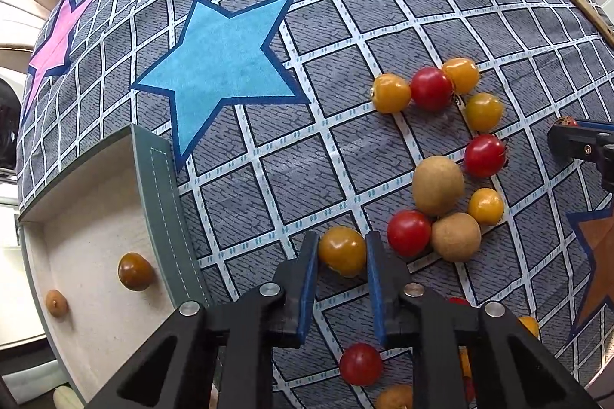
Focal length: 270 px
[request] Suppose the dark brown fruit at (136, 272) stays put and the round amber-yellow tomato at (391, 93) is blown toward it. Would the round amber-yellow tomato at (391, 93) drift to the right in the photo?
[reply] no
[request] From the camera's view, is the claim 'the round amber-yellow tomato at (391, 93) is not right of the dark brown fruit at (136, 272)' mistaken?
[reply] yes
